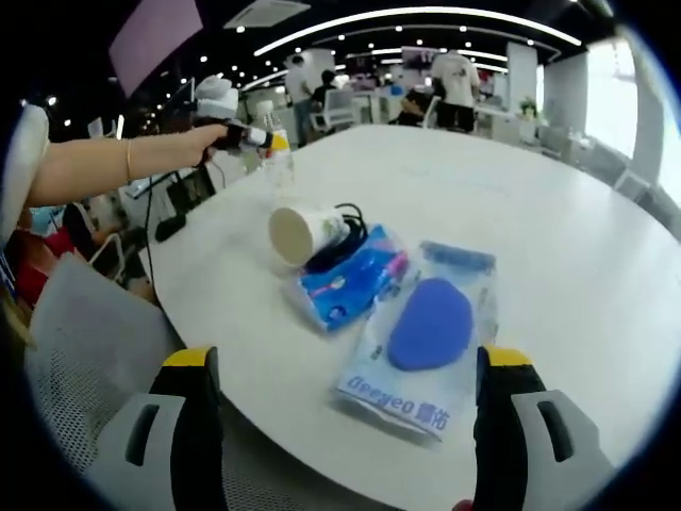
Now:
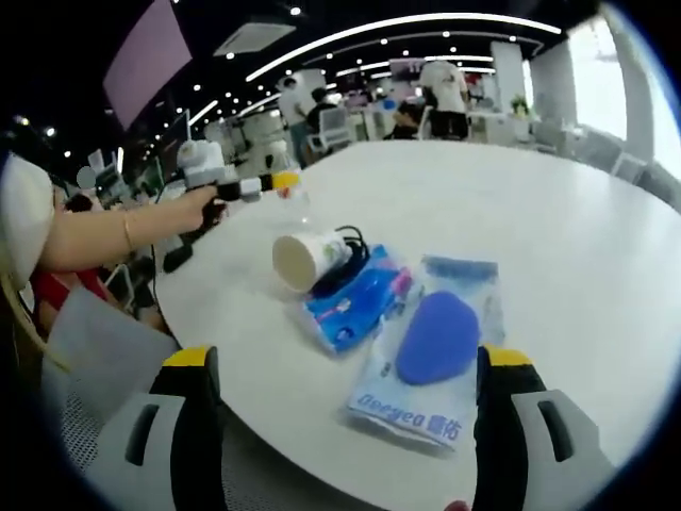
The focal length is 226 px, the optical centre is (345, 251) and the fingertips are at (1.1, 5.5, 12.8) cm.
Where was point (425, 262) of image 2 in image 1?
[423, 247]
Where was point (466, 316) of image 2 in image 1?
[460, 305]
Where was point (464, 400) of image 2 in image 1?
[454, 390]
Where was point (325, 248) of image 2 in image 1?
[324, 224]
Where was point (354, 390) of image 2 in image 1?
[344, 371]
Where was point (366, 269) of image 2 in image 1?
[363, 249]
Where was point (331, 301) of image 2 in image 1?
[325, 278]
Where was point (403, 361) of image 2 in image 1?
[395, 345]
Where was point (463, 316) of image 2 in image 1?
[457, 305]
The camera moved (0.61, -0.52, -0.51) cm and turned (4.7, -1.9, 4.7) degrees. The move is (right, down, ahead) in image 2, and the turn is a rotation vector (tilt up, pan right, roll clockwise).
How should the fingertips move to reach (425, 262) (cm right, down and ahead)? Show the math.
In image 1: (423, 247)
Lens distortion: small
With the camera's turn undone = (423, 247) rotated by (-4.7, 1.9, -4.7) degrees = (432, 259)
Disparity in x = 432 - 425 = 7 px, too small to triangulate
Depth by eye ~ 27.8 cm
Right of the camera ~ 10.3 cm
Down from the camera ~ 1.4 cm
From the fingertips = (right, down, depth) - fingertips = (10.3, 1.4, 27.8) - (1.1, 5.5, 12.8) = (9.2, -4.1, 15.0) cm
Would the fingertips close on that exact spot? no
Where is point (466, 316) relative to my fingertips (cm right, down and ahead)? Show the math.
In image 1: (460, 305)
Lens distortion: too large to triangulate
Depth by eye ~ 20.2 cm
Right of the camera ~ 12.5 cm
Down from the camera ~ 6.7 cm
From the fingertips = (right, down, depth) - fingertips = (12.5, 6.7, 20.2) - (1.1, 5.5, 12.8) = (11.4, 1.2, 7.4) cm
Would the fingertips close on that exact spot? no
